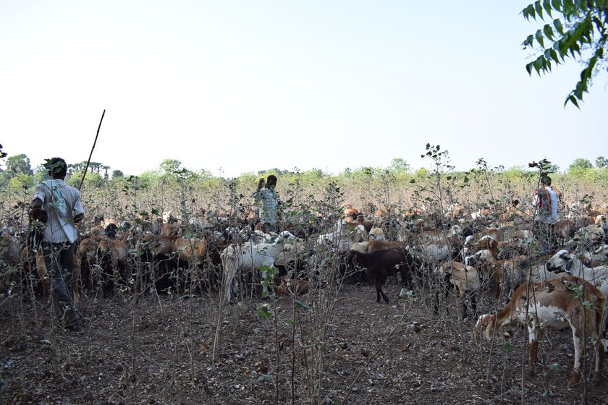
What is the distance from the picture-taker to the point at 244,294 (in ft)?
25.5

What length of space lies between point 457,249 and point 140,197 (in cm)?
1253

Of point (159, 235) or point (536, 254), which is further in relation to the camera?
point (159, 235)

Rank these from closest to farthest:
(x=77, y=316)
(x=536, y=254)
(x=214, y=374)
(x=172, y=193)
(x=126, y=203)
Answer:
1. (x=536, y=254)
2. (x=214, y=374)
3. (x=77, y=316)
4. (x=172, y=193)
5. (x=126, y=203)

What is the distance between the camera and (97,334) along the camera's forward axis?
5625 millimetres

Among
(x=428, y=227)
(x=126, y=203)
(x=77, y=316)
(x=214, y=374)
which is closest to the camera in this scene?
(x=214, y=374)

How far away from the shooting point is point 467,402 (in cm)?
436

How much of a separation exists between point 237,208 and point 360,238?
468cm

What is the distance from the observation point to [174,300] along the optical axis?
7.21 metres

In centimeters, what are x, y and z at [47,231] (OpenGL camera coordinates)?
(-281, -32, -543)

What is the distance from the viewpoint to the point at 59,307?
5676 millimetres

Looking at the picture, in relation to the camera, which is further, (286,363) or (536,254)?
(286,363)

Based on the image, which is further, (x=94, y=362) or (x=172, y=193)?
(x=172, y=193)

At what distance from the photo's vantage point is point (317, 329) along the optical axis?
4.02 m

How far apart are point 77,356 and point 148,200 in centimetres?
1070

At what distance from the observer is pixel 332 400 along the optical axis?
162 inches

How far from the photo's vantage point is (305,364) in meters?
3.81

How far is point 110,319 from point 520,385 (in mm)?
4749

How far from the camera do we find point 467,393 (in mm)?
4492

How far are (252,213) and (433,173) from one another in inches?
177

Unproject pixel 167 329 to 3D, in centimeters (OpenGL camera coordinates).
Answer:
(-161, -150, -586)

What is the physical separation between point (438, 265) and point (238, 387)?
3220 millimetres

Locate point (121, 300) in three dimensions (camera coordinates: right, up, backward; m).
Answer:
(-2.64, -1.42, -7.18)
